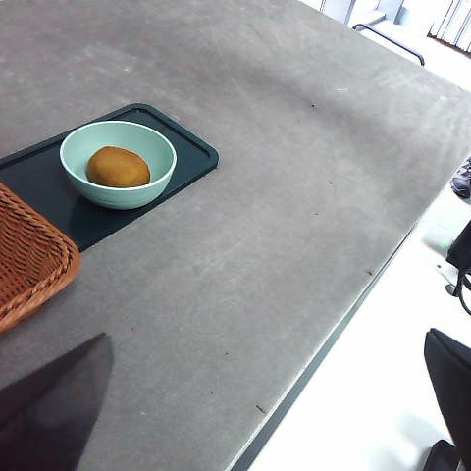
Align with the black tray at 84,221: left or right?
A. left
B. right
A. left
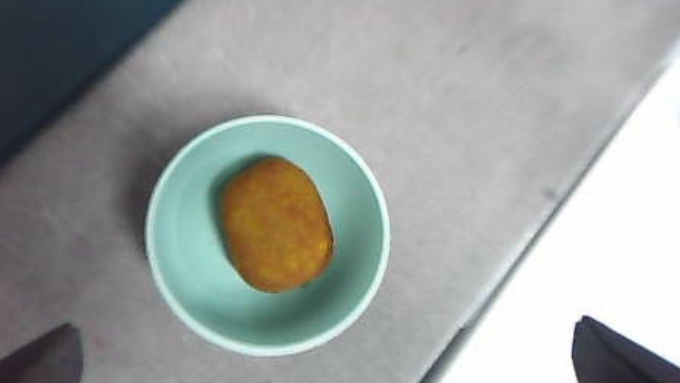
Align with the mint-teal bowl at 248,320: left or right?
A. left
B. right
A. left
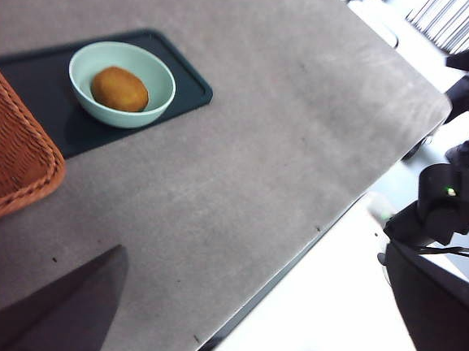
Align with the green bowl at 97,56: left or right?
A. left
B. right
A. left
